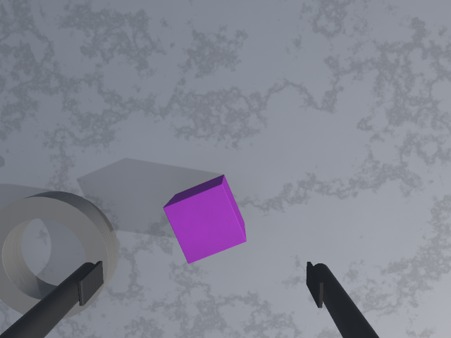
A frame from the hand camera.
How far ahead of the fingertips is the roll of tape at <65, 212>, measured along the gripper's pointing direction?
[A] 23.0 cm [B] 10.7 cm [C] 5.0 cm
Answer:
B
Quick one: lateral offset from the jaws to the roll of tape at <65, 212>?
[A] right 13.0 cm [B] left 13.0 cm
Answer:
B
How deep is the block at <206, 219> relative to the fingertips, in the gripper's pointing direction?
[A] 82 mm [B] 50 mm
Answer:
A
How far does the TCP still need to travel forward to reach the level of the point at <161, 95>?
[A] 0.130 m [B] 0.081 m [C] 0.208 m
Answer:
A
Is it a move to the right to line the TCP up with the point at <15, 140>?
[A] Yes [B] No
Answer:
B
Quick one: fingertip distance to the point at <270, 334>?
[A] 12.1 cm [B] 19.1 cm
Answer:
B
